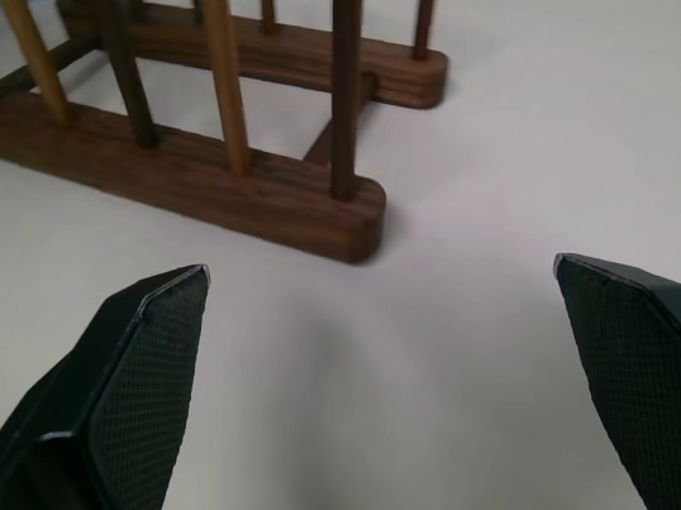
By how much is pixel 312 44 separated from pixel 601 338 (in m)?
0.204

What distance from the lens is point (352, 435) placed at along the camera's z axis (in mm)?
139

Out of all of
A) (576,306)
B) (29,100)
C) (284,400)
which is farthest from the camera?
(29,100)

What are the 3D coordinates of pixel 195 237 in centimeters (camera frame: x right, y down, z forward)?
(-5.5, -0.7, 19.1)

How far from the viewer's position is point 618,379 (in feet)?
0.263

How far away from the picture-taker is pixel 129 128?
7.70 inches

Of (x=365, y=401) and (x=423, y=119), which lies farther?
(x=423, y=119)

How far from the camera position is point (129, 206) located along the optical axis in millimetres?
203

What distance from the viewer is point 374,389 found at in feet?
0.484

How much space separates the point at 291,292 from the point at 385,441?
59mm

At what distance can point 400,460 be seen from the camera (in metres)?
0.135

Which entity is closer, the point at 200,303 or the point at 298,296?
the point at 200,303

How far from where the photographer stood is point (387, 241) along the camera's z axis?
0.185 m

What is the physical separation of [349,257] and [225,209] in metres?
0.048

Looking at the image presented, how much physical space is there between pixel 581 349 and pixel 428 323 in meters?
0.069

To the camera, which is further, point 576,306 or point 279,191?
point 279,191

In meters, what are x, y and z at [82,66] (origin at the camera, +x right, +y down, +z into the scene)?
(-0.143, -0.105, 0.273)

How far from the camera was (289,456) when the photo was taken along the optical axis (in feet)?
0.443

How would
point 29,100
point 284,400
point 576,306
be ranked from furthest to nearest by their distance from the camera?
point 29,100
point 284,400
point 576,306

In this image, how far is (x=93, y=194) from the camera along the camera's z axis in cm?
20.8

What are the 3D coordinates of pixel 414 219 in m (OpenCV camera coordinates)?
(0.028, -0.013, 0.190)

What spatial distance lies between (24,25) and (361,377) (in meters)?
0.165

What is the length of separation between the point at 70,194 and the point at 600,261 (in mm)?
201
